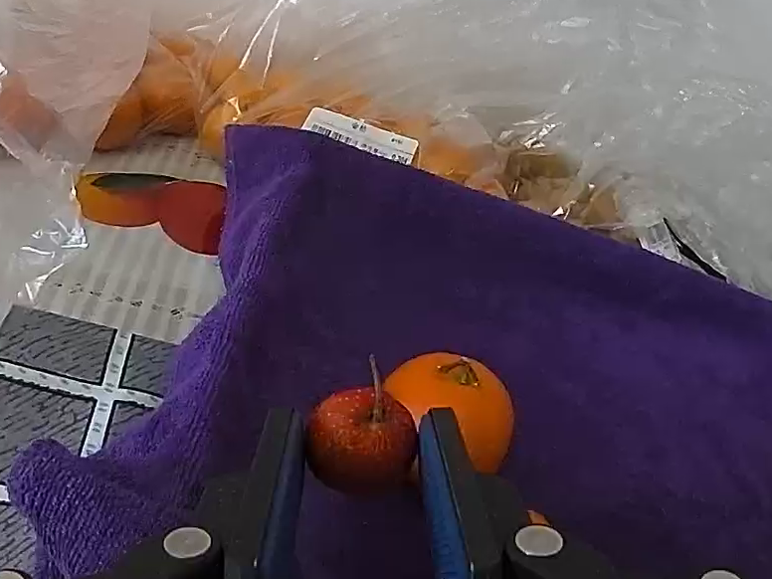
> The small red apple @ (360,430) — how wide is it in reality?
0.9 inches
> Which one is closer up, the purple towel @ (675,403) or the small red apple @ (360,430)?
Options: the purple towel | the small red apple
the small red apple
> What's the length of the vector from the small red apple @ (360,430) to the purple towel @ (675,403)?
Options: 2.5 inches | 7.7 inches | 1.4 inches | 4.4 inches
7.7 inches
